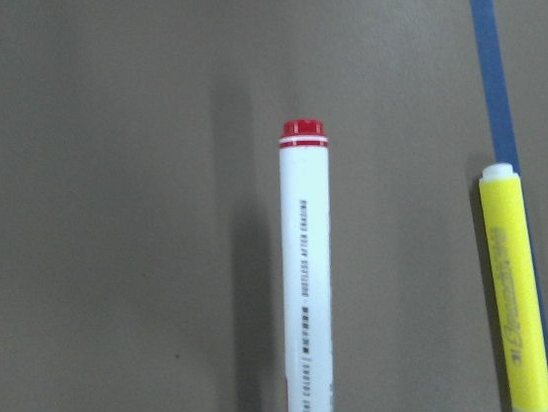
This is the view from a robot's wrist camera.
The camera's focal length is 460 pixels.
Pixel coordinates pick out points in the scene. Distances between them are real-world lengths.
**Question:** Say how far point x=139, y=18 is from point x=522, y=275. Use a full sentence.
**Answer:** Point x=522, y=275 lies at a distance from point x=139, y=18 of about 19 centimeters.

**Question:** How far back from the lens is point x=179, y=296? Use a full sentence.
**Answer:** The distance between the camera and point x=179, y=296 comes out to 19 centimeters.

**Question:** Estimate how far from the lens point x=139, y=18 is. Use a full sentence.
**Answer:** The photo places point x=139, y=18 at a depth of 20 centimeters.

